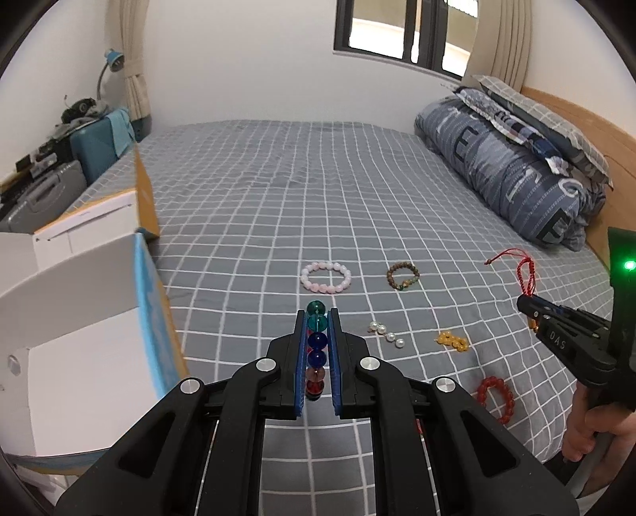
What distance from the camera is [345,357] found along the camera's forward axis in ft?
0.268

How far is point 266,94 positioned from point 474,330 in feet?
3.964

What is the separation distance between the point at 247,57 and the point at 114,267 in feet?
3.680

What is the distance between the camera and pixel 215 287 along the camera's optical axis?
0.337m

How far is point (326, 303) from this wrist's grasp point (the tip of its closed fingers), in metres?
0.205

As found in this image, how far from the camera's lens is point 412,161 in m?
0.875

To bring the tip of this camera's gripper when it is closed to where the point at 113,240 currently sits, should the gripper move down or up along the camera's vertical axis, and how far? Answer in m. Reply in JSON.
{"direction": "up", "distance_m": 0.059}

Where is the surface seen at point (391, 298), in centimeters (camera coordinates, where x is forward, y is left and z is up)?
(34.9, -11.2, -5.6)

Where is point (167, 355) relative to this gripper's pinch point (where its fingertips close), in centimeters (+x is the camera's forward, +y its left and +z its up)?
(4.8, 13.3, -5.0)

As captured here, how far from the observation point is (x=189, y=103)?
928 mm

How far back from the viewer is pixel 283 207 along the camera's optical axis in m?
0.543

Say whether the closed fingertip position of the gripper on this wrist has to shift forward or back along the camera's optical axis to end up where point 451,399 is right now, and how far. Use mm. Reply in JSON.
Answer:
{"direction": "back", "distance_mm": 76}

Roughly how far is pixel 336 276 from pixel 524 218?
622 mm

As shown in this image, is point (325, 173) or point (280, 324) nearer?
point (280, 324)

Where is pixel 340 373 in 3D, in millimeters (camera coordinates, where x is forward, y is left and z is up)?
(74, -8, -37)

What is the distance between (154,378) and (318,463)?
0.550 ft

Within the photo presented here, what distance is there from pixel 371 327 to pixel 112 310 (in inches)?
14.62

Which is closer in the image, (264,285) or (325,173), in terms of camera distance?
(264,285)

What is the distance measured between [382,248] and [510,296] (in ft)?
0.918

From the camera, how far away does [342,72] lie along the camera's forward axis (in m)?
0.892

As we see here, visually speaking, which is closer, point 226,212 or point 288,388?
point 288,388

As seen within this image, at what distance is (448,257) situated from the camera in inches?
17.24

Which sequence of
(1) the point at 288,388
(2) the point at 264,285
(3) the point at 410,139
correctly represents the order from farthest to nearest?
(3) the point at 410,139, (2) the point at 264,285, (1) the point at 288,388

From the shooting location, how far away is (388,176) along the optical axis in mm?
759

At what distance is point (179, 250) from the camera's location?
1.286ft

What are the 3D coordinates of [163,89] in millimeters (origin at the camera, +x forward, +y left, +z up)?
(838, 784, 883)

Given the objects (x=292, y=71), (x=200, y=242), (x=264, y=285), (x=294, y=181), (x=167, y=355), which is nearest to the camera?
(x=167, y=355)
